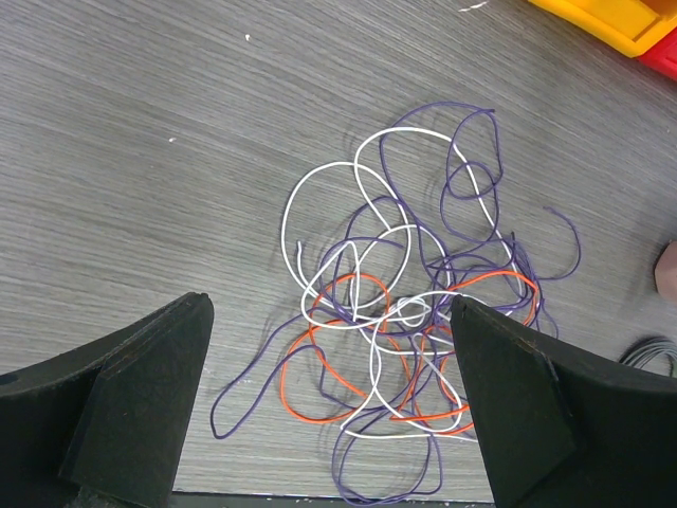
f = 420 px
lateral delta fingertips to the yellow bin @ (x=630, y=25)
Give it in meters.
Right 0.209 m.
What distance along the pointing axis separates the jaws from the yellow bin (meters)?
0.224 m.
